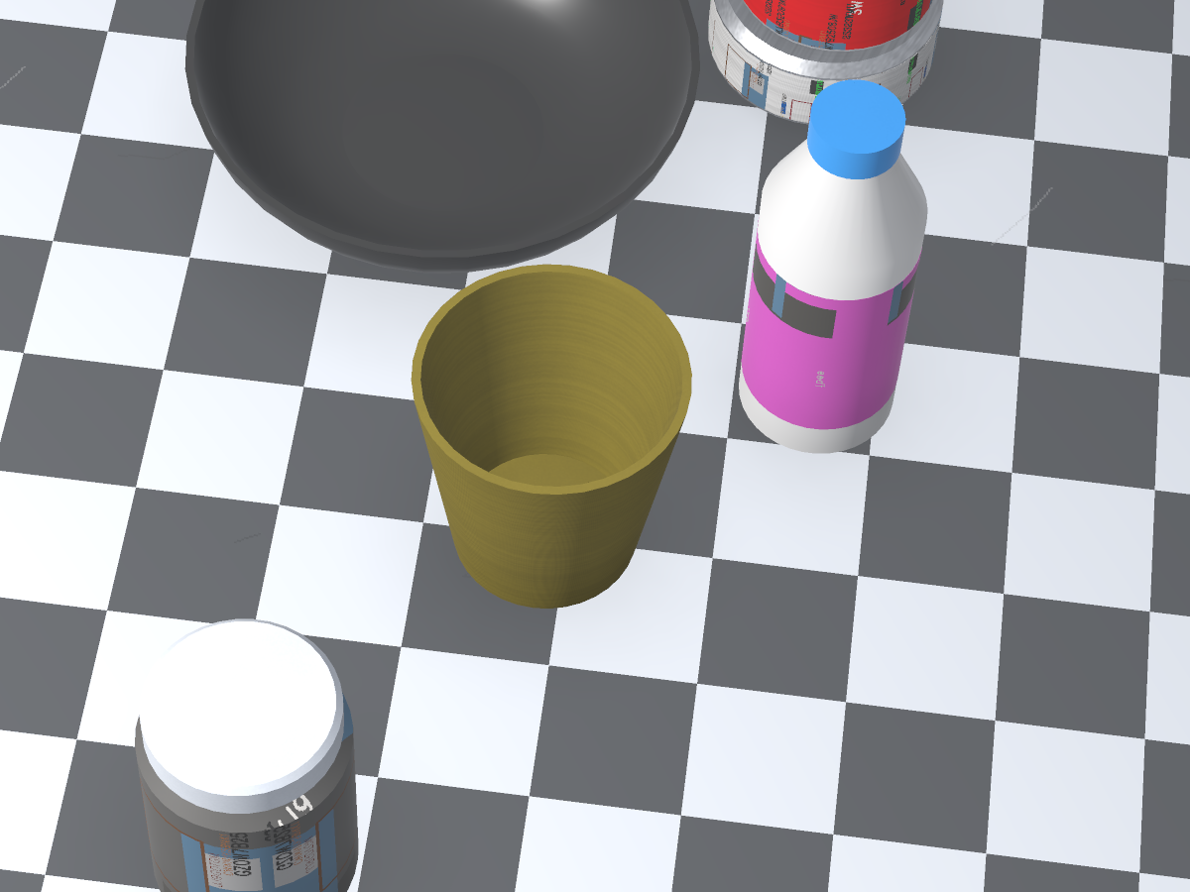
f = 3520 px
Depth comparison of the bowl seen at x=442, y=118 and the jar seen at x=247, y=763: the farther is the bowl.
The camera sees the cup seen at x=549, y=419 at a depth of 119cm.
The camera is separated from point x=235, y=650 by 105cm.
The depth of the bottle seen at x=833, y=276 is 113cm.
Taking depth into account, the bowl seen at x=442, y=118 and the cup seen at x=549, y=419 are 15cm apart.
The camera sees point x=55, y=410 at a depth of 121cm.
